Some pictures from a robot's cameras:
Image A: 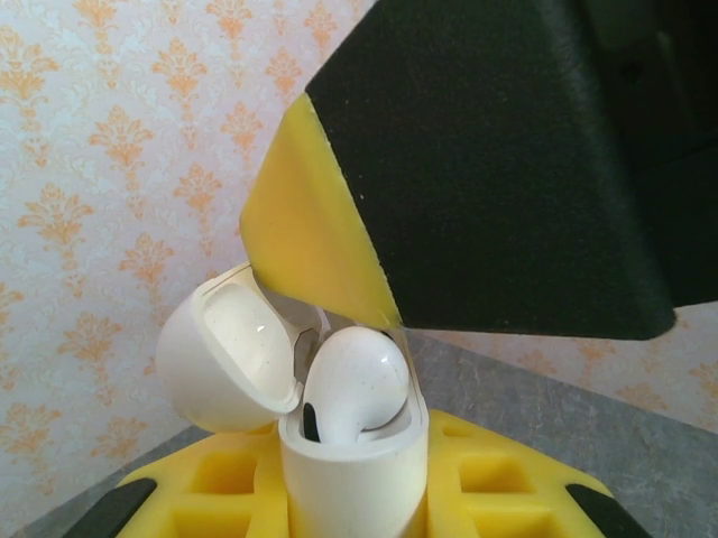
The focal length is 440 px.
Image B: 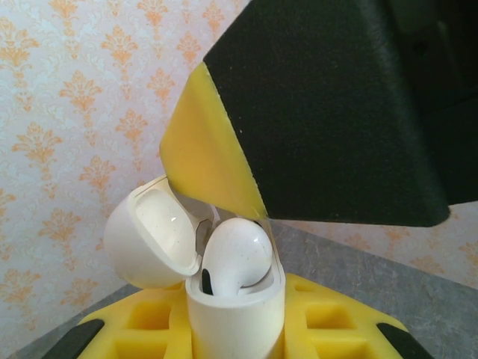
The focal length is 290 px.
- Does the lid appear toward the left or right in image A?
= left
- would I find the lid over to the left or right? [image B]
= left
